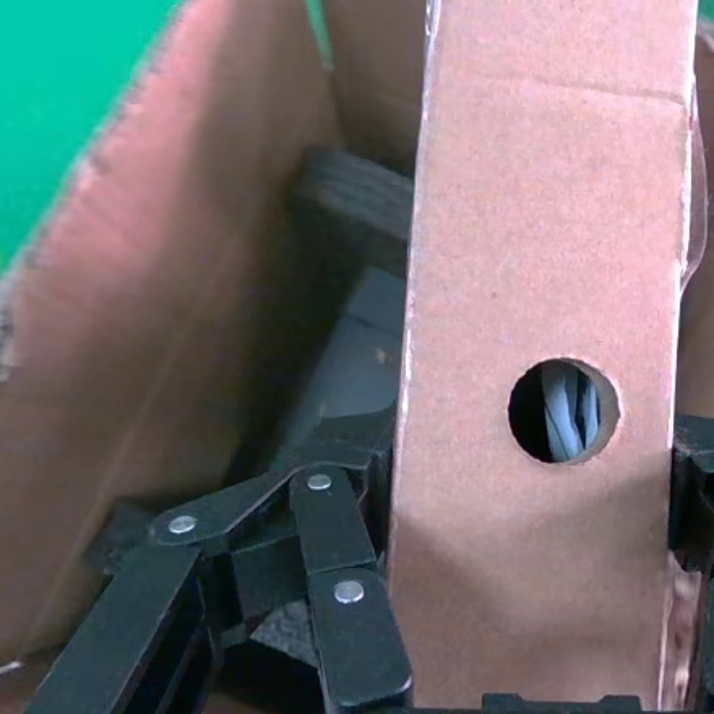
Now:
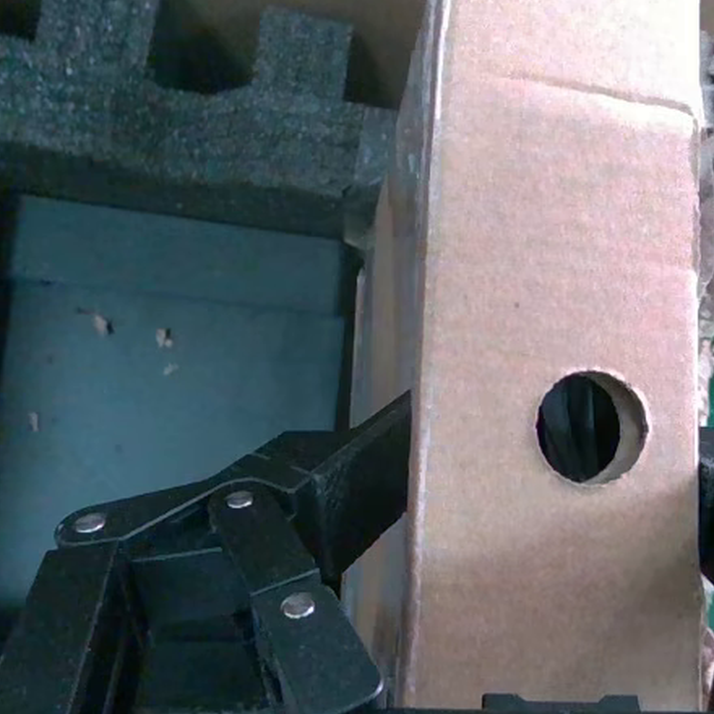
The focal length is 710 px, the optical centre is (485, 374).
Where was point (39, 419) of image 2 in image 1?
[326, 408]
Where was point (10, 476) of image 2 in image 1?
[296, 439]
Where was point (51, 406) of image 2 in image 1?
[336, 401]
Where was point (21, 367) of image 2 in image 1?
[328, 371]
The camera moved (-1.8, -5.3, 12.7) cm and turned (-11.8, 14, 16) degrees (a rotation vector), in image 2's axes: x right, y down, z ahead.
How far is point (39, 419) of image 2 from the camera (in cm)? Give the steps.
Same point in image 1: (326, 408)
Lens distortion: small
With the camera's turn undone = (326, 408) rotated by (11.8, -14, -16) degrees = (126, 331)
Parallax in y = 331 - 419 = -88 px
Pixels from centre = 331 - 374 = -43 px
Depth = (focal length · move down - pixels from centre · move ahead) / parallax = (710 · (-5.3) - (-43) · 12.7) / (-88) = (-3763 - (-546.1)) / (-88) = -3216.9 / (-88) = 36.6 cm
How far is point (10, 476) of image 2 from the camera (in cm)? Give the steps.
Same point in image 1: (296, 439)
Lens distortion: small
With the camera's turn undone = (296, 439) rotated by (11.8, -14, -16) degrees = (104, 373)
Parallax in y = 373 - 476 = -103 px
Pixels from centre = 373 - 374 = -1 px
Depth = (focal length · move down - pixels from centre · move ahead) / parallax = (710 · (-5.3) - (-1) · 12.7) / (-103) = (-3763 - (-12.7)) / (-103) = -3750.3 / (-103) = 36.4 cm
